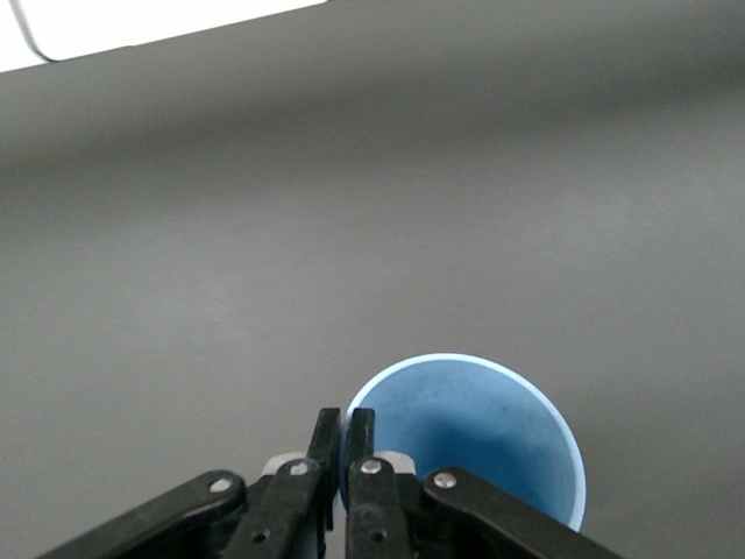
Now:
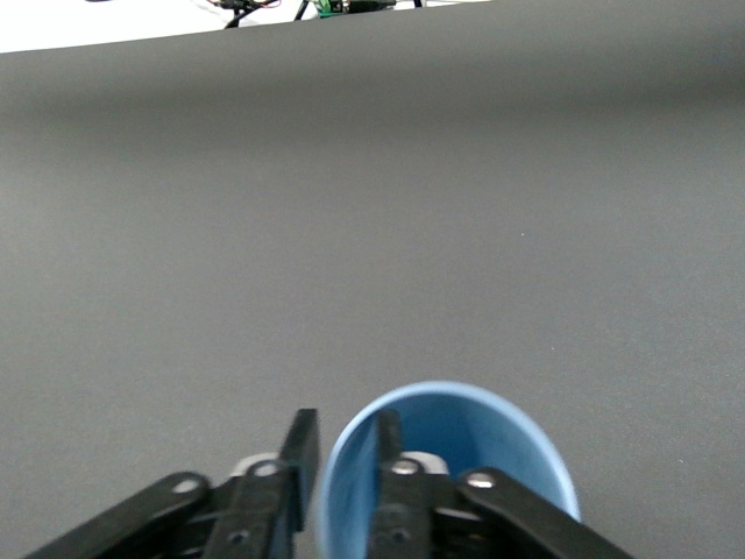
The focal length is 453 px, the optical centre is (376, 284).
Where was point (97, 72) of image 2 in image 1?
[217, 78]
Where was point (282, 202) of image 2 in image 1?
[453, 217]
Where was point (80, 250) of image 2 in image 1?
[307, 279]
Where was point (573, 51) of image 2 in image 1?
[662, 28]
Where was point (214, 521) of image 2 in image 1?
on the gripper
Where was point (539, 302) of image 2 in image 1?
[652, 283]
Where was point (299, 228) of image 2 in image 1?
[475, 240]
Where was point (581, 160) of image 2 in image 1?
[673, 155]
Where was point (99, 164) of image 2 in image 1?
[278, 192]
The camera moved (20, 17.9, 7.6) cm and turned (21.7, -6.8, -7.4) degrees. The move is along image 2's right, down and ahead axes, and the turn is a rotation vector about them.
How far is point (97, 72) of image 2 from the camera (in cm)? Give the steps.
Same point in image 1: (217, 78)
Lens distortion: small
Corrected for the turn = (217, 78) rotated by (-21.7, 6.8, 7.4) degrees = (301, 252)
Disparity in x = 301 - 97 = 204 px
Pixels from centre = 301 - 376 = -75 px
Depth = (focal length · move right - pixels from centre · move ahead) / disparity = (453 · 20 - (-75) · 7.6) / 204 = (9060 - (-570)) / 204 = 9630 / 204 = 47.2 cm
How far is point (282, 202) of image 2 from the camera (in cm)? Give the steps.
Same point in image 1: (453, 217)
Lens distortion: small
Corrected for the turn = (453, 217) rotated by (-21.7, 6.8, 7.4) degrees = (509, 406)
Disparity in x = 509 - 282 = 227 px
Pixels from centre = 509 - 376 = 133 px
Depth = (focal length · move right - pixels from centre · move ahead) / disparity = (453 · 20 - 133 · 7.6) / 227 = (9060 - 1010.8) / 227 = 8049.2 / 227 = 35.5 cm
